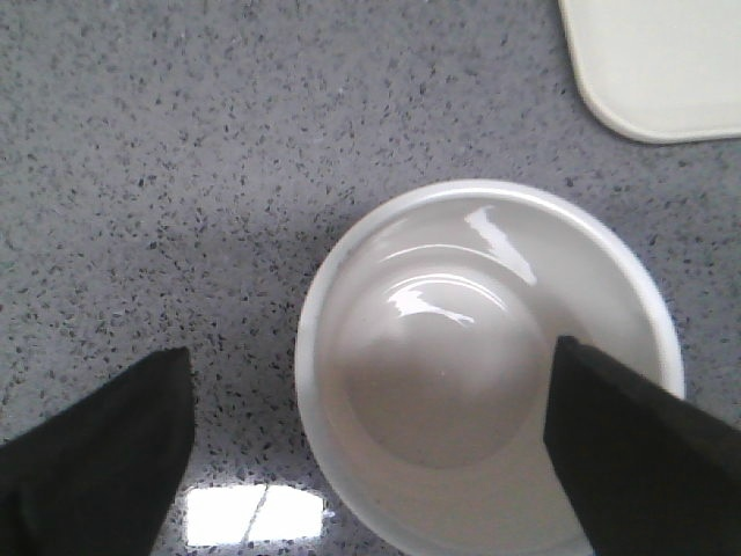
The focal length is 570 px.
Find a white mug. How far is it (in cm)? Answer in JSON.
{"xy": [488, 372], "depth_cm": 22.1}
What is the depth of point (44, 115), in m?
0.243
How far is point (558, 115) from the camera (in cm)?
24.8
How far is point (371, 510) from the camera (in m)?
0.135
